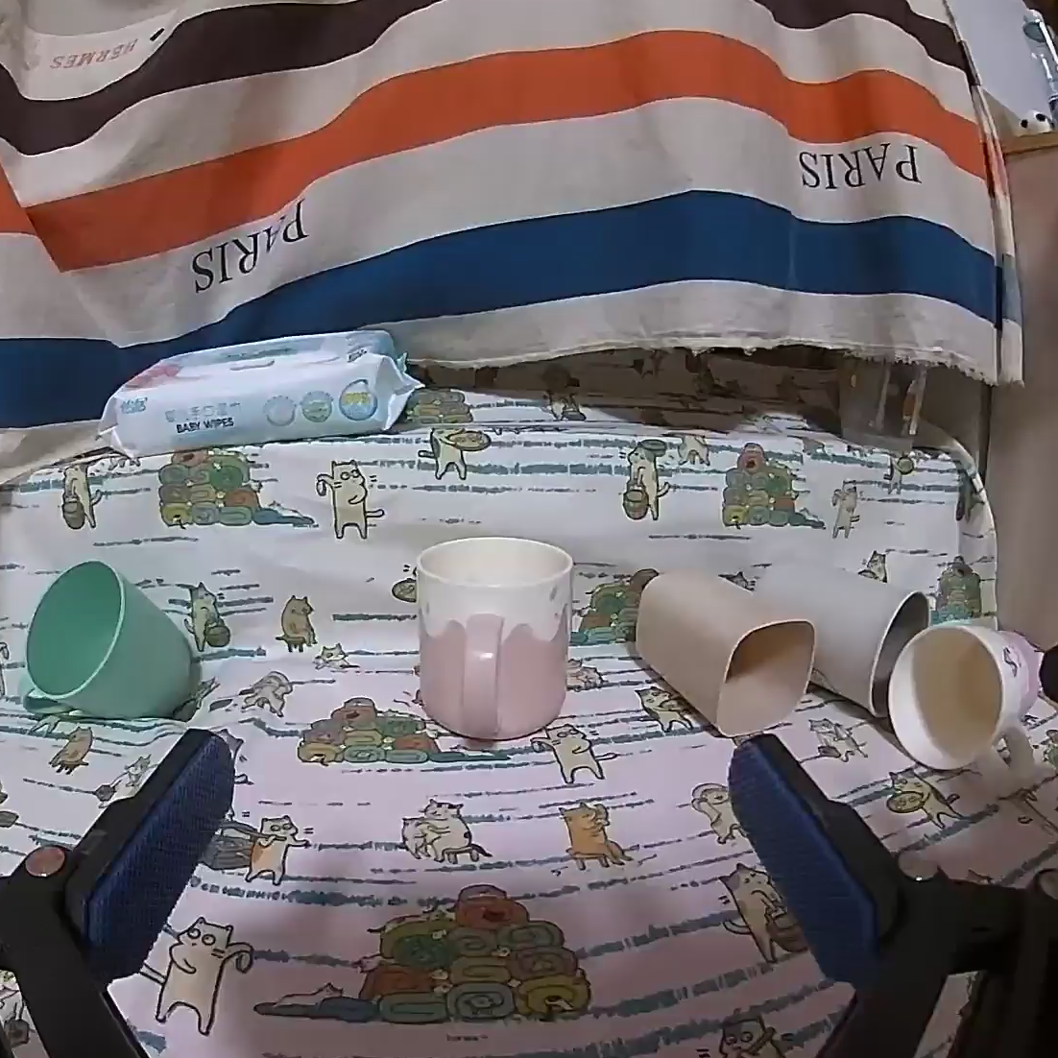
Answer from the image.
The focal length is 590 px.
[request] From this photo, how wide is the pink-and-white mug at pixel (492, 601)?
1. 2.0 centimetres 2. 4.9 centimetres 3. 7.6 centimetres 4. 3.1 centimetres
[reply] 3
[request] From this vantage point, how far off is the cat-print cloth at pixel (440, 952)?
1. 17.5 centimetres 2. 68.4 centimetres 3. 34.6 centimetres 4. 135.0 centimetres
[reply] 1
